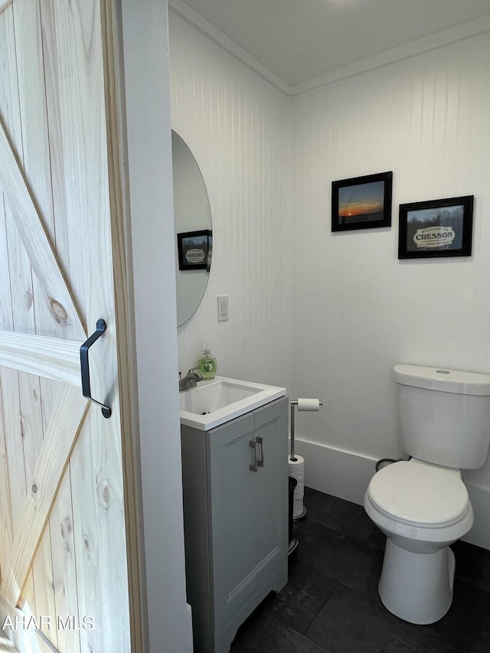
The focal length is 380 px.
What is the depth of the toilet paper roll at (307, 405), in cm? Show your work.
Edges: (297, 404), (320, 405)
Physical span ≈ 11.2 cm
Span in pixels = √((320 - 297)² + (405 - 404)²) = 23 px
Depth = focal length · physical span / span in pixels = 380 · 11.2 / 23 = 185.0 cm
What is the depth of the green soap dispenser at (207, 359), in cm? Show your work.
Edges: (206, 343), (206, 380)
Physical span ≈ 17.3 cm
Span in pixels = 380 - 343 = 37 px
Depth = focal length · physical span / span in pixels = 380 · 17.3 / 37 = 177.7 cm
